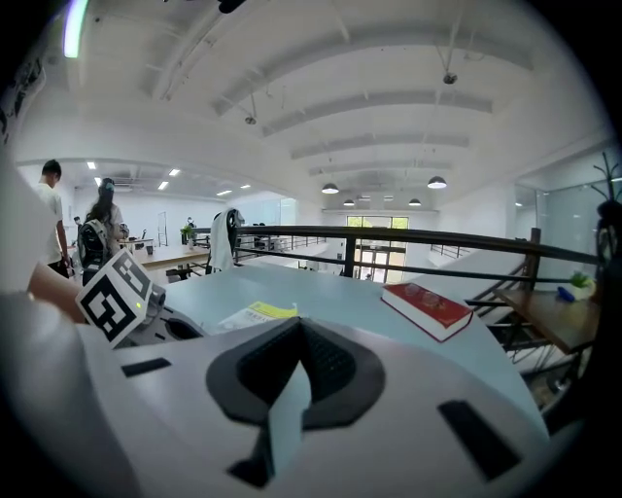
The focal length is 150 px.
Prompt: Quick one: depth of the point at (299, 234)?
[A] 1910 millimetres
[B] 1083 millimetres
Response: B

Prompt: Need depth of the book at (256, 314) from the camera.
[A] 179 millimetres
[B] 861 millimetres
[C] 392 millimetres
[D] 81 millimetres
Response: C

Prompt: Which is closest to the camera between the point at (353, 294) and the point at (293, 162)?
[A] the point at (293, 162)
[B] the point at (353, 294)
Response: B

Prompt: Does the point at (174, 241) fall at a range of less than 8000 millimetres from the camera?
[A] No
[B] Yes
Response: B

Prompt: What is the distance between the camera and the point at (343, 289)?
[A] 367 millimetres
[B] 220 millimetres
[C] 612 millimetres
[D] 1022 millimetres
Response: C

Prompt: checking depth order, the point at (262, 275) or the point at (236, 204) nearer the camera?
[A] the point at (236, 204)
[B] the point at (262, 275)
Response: B

